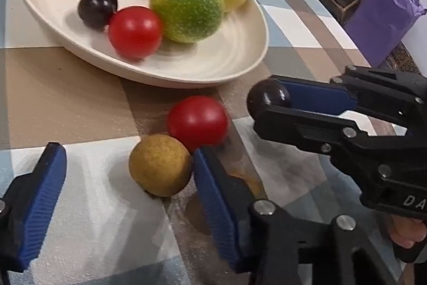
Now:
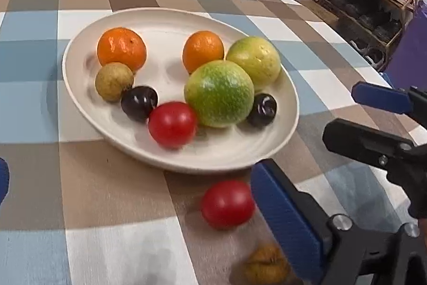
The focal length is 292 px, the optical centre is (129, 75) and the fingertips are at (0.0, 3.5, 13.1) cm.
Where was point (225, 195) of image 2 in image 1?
[194, 111]
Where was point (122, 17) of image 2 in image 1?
out of view
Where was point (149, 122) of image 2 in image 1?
[109, 28]
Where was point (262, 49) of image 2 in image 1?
out of view
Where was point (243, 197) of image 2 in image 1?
[214, 114]
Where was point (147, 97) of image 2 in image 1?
[107, 0]
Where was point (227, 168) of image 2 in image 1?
[197, 81]
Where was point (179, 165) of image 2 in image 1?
[144, 72]
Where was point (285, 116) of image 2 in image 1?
[253, 41]
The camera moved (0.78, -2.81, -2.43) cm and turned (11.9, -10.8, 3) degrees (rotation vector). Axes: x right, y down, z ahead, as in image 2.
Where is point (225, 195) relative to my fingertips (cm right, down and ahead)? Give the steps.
Same point in image 1: (194, 111)
Lens distortion: too large to triangulate
Depth ≈ 17.2 cm
Right of the camera ≈ 6.3 cm
Down from the camera ≈ 7.9 cm
Offset = (right, down, depth) - fingertips = (6.3, 7.9, 17.2) - (0.0, 3.5, 13.1) = (6.3, 4.4, 4.1) cm
Between the fingers? no
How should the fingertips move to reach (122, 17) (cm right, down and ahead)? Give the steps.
Same point in image 1: out of view, so can't triangulate
Depth ≈ 34.2 cm
Right of the camera = (x - centre x) · depth / focal length = (122 - 129) · 34.2 / 292 = -0.8 cm
Down from the camera = (y - centre y) · depth / focal length = (17 - 75) · 34.2 / 292 = -6.8 cm
Offset = (right, down, depth) - fingertips = (-0.8, -6.8, 34.2) - (0.0, 3.5, 13.1) = (-0.8, -10.3, 21.1) cm
Between the fingers? no
